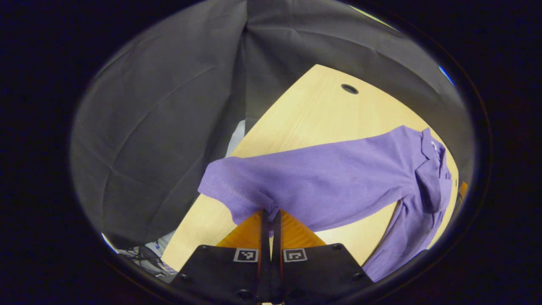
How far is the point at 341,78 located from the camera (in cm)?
37.6

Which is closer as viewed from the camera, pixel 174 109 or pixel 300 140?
pixel 300 140

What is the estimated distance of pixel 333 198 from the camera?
0.17m

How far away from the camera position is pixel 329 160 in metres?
0.20

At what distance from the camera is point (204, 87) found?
1.718 ft

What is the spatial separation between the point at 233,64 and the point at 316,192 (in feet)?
2.60

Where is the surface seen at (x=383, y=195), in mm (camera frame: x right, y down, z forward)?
(185, 76, 156)

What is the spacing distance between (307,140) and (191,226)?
0.26m

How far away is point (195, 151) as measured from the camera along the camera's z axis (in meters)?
0.67

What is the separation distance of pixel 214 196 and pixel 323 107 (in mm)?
304

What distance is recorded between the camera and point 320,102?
0.29m

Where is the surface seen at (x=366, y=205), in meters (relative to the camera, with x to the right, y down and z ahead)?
(0.145, 0.086, 0.156)

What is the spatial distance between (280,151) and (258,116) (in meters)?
0.82

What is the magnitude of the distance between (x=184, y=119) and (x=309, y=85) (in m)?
0.55

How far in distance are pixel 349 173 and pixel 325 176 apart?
4.2 centimetres

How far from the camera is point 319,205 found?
0.17m

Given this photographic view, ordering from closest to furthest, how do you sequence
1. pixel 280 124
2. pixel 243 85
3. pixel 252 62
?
pixel 280 124 < pixel 252 62 < pixel 243 85

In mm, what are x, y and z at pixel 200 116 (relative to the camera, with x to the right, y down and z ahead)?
(-360, -224, 599)

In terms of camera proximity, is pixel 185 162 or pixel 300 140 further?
pixel 185 162

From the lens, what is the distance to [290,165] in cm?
19.5

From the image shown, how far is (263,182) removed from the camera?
0.584 feet

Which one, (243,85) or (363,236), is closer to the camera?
(363,236)

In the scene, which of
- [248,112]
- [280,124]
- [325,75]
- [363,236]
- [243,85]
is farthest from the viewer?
[248,112]
